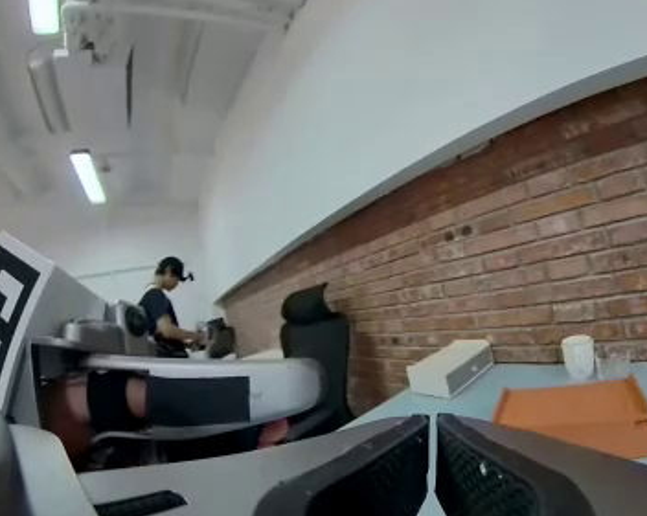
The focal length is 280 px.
1. what depth is the point at (261, 234) at
Answer in m. A rough figure will do. Just the number.
2.05
2. Of the point at (258, 153) and the point at (408, 70), which one is farther from the camera?
point at (258, 153)
3. Where along the depth axis is the point at (267, 169), counting from the camera in m? A rough figure will do. Just the number.
1.88
4. What is the distance between the point at (565, 439) and the point at (616, 360), measured point to point in m? A rough figure will do. Just the number.
0.33
5. How much distance separates the camera from the point at (601, 265) in m? A rough figure will do. Just the number.
0.43
6. How far does the point at (267, 169) sit from the point at (601, 265) in m? A rough figure will do. Just the number.
1.86
7. Is the point at (565, 439) further away from the camera than the point at (616, 360)? Reply YES or NO.
NO
8. What's the spatial distance between the point at (408, 70) and the point at (261, 234) in m? A rough figure will do. Just the number.
1.50
